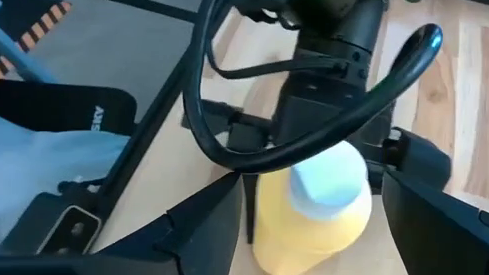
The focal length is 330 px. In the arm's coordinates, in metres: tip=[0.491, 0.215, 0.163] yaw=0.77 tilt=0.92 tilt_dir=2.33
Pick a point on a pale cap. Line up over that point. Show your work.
Pale cap: at (323, 177)
Going straight down, the gripper lands at: (318, 199)
Gap right in the image ~ 0.003 m
Gap up in the image ~ 0.009 m
Image right, in the arm's axes = (cos(yaw), sin(yaw)) = (cos(0.77), sin(0.77)) = (0.718, 0.696)
Image up, in the arm's axes = (-sin(yaw), cos(yaw)) = (-0.696, 0.718)
Move = gap right * image right + gap up * image up = 0.003 * (0.718, 0.696) + 0.009 * (-0.696, 0.718) = (-0.004, 0.009) m
Goal = tip + move = (0.491, 0.215) + (-0.004, 0.009) = (0.487, 0.224) m
Distance to move = sqrt((-0.004)**2 + 0.009**2) = 0.010 m
Lined up already (within 0.02 m)? 0.010 < 0.02, so yes
